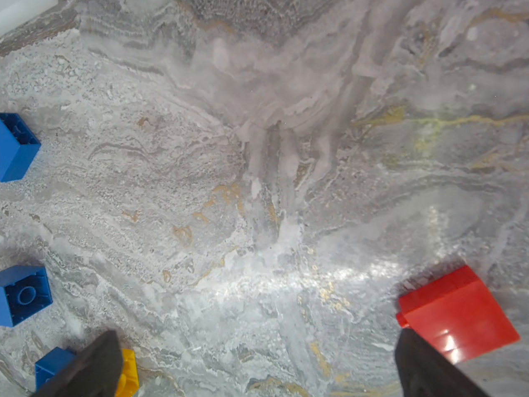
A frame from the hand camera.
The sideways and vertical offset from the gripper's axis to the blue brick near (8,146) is 7.0 in to the left and 0.8 in up.
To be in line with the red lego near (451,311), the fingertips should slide 3.7 in to the right.
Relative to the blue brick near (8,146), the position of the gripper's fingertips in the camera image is lower.
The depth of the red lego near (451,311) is 5.3 in.
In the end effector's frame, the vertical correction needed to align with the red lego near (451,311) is 0.9 in down.
